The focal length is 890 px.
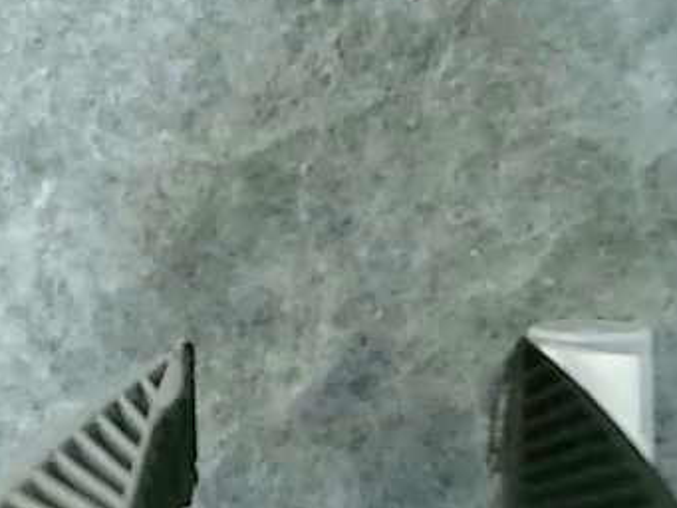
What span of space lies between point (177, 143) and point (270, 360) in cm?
3.4

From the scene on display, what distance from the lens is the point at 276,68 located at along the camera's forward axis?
12.6 cm

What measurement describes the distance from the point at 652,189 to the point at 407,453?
0.052 meters

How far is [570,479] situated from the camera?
0.338ft

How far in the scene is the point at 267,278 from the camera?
0.422ft

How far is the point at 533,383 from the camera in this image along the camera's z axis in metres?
0.122

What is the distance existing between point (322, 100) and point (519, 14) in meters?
0.030

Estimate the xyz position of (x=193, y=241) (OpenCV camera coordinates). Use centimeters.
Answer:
(-2.1, -0.2, 12.8)

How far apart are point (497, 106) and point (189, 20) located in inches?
1.77

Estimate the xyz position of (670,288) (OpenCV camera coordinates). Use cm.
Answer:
(4.8, 0.5, 13.3)

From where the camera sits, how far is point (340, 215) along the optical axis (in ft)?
0.422

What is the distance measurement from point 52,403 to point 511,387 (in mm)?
66

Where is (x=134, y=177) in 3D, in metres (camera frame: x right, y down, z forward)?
(-0.029, -0.011, 0.126)

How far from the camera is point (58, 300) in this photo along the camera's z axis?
0.127 metres

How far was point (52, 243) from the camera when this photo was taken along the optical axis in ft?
0.415

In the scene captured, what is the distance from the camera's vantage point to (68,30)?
12.4cm

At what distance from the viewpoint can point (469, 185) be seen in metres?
0.129

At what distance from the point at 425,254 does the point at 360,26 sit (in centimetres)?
3.3
